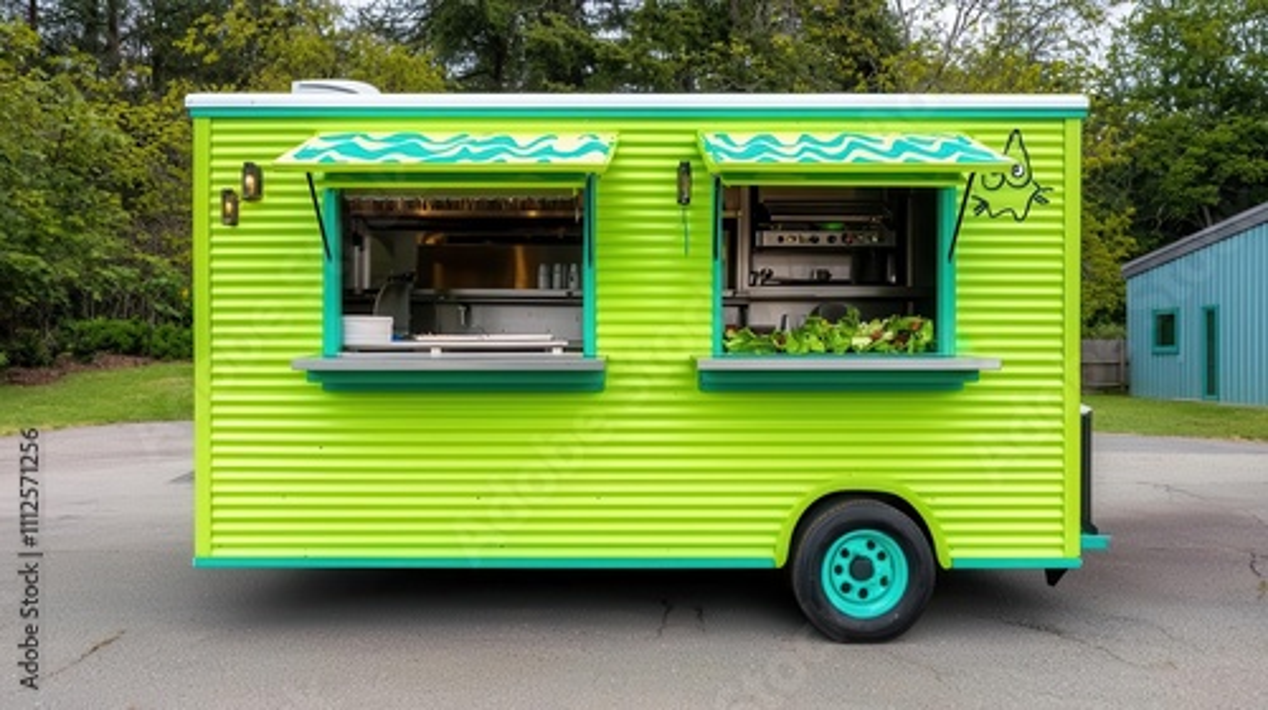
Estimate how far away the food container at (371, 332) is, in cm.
530.1
